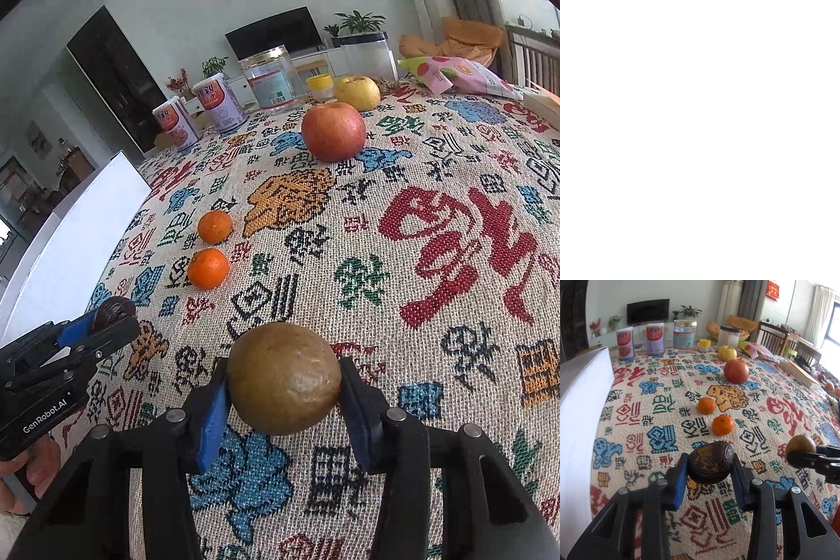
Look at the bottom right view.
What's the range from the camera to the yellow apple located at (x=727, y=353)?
That's 402 mm.
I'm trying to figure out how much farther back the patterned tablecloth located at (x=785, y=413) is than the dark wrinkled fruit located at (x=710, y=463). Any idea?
166 mm behind.
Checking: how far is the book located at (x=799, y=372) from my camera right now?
Depth: 433 mm.
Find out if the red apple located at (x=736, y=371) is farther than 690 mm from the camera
no
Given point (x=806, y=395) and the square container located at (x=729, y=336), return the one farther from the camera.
I'd go with the square container located at (x=729, y=336).
